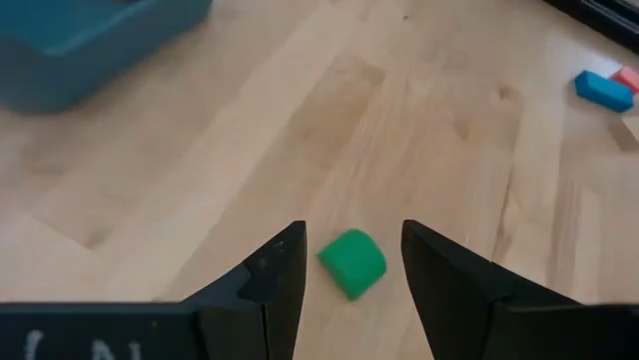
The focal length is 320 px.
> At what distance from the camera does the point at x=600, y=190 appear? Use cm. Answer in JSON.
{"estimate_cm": 30.5}
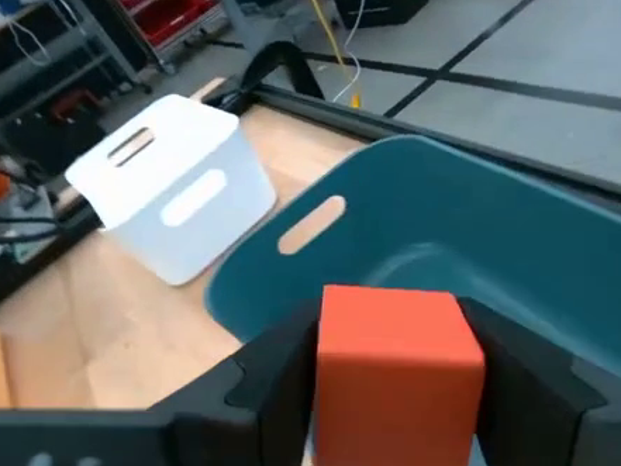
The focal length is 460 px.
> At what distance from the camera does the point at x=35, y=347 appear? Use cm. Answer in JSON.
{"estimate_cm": 42.2}
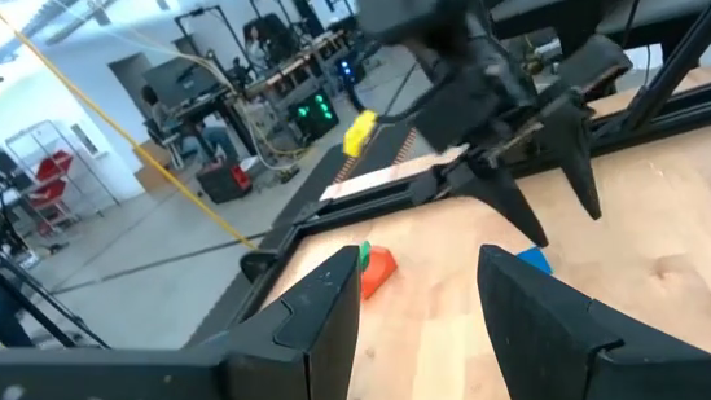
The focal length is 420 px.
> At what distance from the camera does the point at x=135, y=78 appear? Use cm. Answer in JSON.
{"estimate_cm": 514.4}
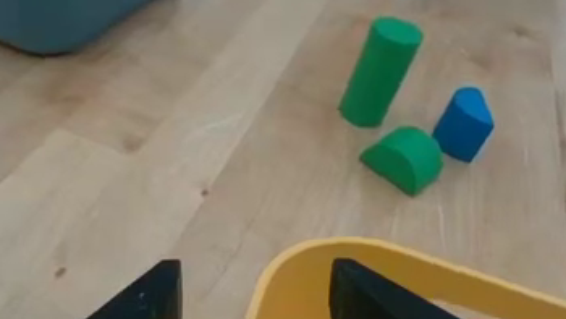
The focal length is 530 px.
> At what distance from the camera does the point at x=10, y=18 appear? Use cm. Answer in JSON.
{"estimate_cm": 29.6}
